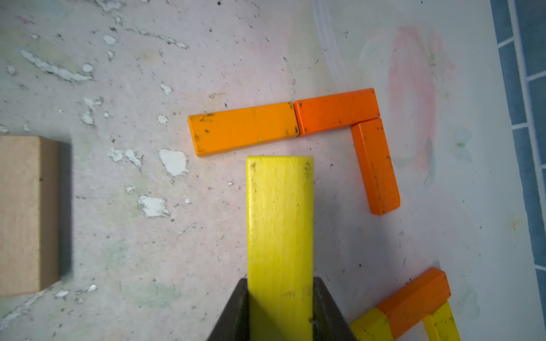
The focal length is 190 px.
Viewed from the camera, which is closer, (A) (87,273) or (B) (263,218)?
(B) (263,218)

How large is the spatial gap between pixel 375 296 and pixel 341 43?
25.9 centimetres

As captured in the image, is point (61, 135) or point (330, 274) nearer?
point (61, 135)

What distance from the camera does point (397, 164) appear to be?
22.4 centimetres

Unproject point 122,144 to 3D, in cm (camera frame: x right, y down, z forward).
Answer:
(-11.7, -2.2, 14.6)

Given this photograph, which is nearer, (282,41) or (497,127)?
(282,41)

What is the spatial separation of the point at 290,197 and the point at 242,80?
0.137m

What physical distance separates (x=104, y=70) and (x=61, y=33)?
0.112 feet

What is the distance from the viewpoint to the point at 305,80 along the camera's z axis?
19.6 centimetres

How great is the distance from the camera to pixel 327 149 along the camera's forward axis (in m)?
0.198

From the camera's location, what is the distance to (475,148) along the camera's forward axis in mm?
267

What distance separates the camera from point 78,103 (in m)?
0.140

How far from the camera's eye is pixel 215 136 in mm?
153

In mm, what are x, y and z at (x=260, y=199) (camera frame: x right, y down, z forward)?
(-6, 9, 80)

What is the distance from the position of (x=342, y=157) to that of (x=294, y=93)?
0.080 metres

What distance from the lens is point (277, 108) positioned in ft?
0.555

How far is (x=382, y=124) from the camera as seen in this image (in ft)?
0.725
